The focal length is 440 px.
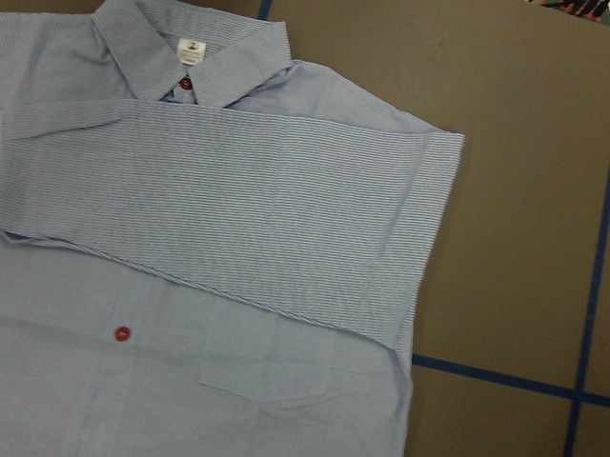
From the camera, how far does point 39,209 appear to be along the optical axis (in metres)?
0.392

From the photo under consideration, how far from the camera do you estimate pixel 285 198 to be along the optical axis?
41.8 cm

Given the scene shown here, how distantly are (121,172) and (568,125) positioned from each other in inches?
17.96

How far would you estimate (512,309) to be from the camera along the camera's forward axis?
43.3 centimetres

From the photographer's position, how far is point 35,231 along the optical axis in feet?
1.269

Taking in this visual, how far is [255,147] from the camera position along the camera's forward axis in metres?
0.423

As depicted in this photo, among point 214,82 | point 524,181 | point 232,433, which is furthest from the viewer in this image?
point 524,181

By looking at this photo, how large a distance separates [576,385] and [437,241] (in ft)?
0.643

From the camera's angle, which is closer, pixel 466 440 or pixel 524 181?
pixel 466 440

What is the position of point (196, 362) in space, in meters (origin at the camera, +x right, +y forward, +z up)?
(-0.095, 0.383, -0.118)

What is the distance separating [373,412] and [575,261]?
255mm

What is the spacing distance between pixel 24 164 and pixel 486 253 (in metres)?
0.444

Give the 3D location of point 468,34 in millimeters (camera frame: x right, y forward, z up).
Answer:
(173, 468, 205)

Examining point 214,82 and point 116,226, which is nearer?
point 116,226

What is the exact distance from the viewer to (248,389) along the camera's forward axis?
0.387 meters

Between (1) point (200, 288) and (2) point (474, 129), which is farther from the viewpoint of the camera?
(2) point (474, 129)

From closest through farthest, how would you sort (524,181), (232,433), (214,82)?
(232,433)
(214,82)
(524,181)

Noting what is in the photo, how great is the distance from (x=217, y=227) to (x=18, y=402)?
0.223 m

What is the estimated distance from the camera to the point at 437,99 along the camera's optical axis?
0.454m

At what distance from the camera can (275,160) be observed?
0.423 meters

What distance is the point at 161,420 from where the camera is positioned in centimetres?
38.1

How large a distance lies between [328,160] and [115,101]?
20.6cm

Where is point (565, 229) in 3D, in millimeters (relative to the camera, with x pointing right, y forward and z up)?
(266, 451, -3)
